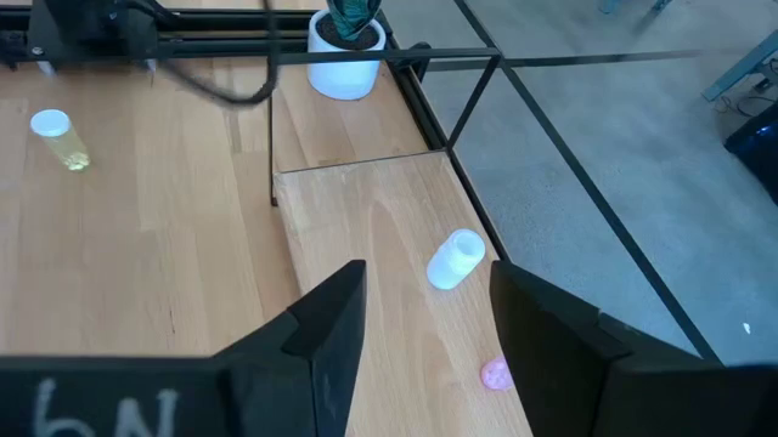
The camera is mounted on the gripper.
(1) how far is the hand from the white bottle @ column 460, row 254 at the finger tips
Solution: 218 millimeters
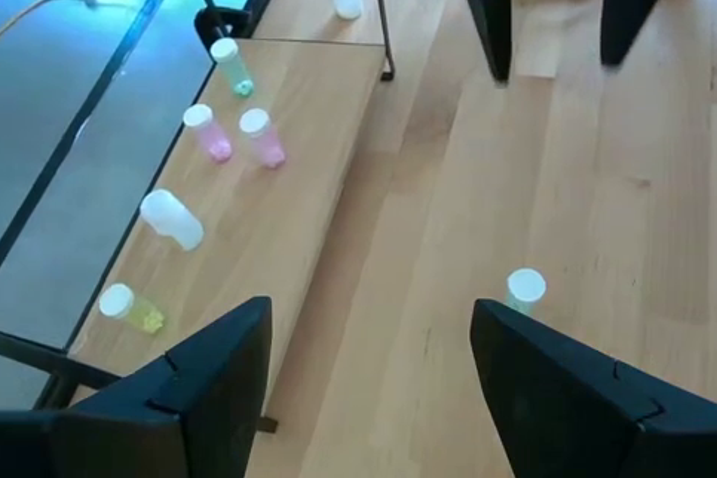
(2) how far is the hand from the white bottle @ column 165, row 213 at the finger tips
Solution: 339 millimeters
